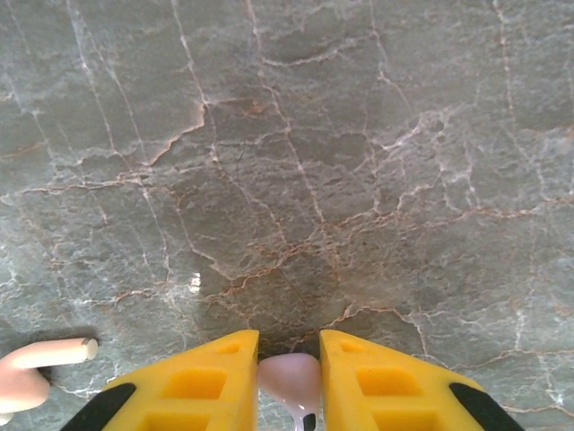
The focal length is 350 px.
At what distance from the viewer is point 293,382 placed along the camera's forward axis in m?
0.09

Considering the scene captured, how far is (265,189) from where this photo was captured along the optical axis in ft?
0.26

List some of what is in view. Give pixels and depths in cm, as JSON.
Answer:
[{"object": "pink earbud", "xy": [36, 366], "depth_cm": 9.4}, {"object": "small pale lilac earbud", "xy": [289, 375], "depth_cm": 8.6}]

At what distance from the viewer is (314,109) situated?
0.238 feet

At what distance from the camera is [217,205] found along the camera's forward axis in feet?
0.27

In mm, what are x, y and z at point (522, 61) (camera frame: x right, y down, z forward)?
(45, -29, 68)

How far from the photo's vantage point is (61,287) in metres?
0.09

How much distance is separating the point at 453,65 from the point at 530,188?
0.105ft

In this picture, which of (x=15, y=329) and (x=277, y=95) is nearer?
(x=277, y=95)

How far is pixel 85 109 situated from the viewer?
0.07m

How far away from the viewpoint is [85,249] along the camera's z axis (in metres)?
0.09

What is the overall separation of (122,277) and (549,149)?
10.3cm

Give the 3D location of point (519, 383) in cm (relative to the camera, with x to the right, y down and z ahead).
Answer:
(6.2, 4.6, 9.3)

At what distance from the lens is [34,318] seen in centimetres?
9.4

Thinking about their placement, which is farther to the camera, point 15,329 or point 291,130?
point 15,329

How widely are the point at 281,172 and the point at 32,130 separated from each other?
2.20 inches
